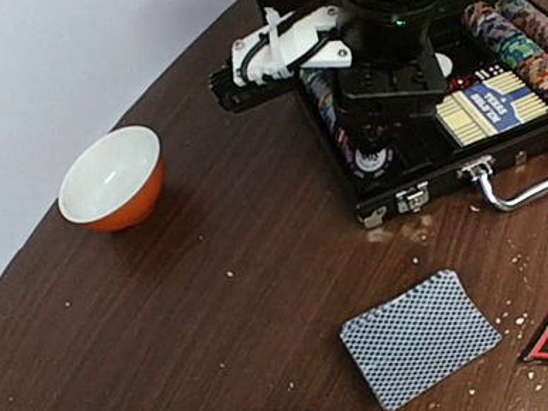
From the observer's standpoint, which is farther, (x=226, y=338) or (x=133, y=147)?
(x=133, y=147)

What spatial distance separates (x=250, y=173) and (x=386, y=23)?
0.774 feet

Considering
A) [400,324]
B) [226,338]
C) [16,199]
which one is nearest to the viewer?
[400,324]

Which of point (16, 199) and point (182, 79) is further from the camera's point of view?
point (182, 79)

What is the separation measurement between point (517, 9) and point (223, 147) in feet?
1.136

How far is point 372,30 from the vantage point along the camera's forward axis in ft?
0.835

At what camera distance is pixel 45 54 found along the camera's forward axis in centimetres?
50.2

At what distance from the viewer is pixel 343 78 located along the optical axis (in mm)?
278

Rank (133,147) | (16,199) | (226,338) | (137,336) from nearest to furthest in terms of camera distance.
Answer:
(226,338) < (137,336) < (133,147) < (16,199)

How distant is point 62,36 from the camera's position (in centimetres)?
51.2

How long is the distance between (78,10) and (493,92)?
1.545 ft

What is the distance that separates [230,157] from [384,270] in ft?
0.680

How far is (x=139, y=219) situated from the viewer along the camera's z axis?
1.468 feet

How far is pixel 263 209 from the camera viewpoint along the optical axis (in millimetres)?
422

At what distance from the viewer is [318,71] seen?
44.9cm

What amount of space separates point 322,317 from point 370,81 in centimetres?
17.1

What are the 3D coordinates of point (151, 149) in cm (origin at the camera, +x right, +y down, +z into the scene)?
(-11.9, -5.6, 45.4)

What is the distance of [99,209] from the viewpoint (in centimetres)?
46.8

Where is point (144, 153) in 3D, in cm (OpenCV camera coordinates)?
(-13.0, -5.4, 46.8)

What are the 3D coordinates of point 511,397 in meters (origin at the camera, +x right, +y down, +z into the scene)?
(0.151, 0.121, 0.258)

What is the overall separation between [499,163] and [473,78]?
0.109 meters

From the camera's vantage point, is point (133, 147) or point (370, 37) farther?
point (133, 147)

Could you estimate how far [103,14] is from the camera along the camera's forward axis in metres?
0.549
